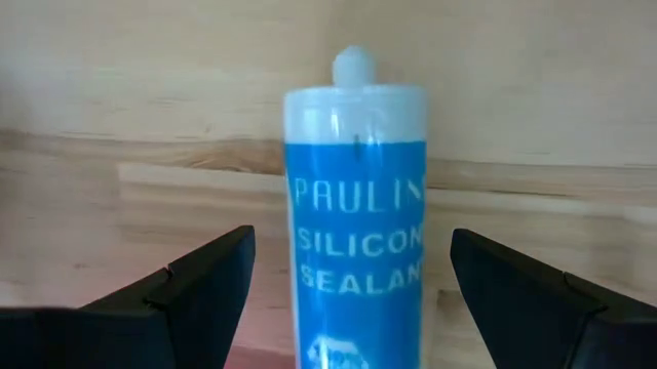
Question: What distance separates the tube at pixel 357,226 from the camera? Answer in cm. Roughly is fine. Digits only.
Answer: 10

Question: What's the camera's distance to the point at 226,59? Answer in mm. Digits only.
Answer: 146

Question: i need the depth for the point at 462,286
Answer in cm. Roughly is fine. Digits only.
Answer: 10

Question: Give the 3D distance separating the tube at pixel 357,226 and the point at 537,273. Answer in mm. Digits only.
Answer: 46

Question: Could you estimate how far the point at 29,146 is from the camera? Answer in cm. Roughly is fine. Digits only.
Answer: 17

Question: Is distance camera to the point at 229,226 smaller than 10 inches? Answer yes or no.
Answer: Yes.

